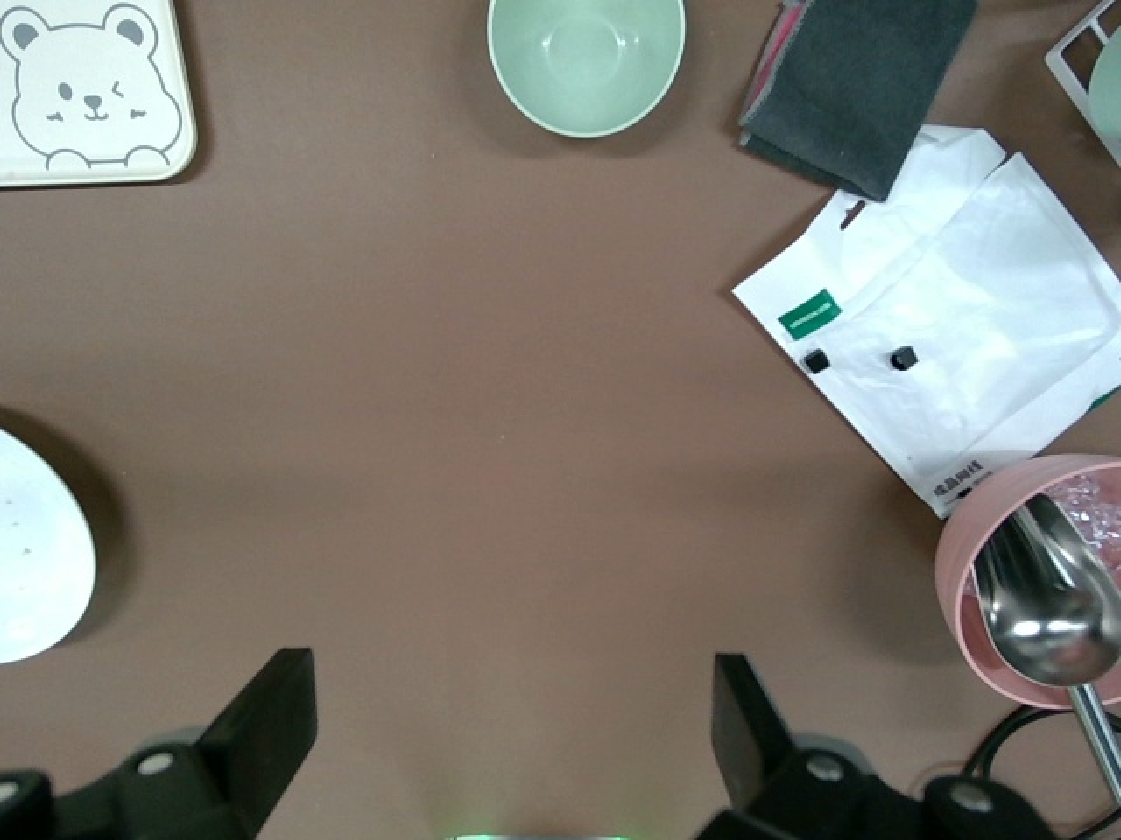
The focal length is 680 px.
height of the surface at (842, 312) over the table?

around 0.016m

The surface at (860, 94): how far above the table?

around 0.019m

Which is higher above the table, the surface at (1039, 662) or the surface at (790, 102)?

the surface at (1039, 662)

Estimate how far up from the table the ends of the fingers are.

around 0.373m

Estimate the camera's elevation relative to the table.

around 0.513m

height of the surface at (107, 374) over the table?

around 0.000m

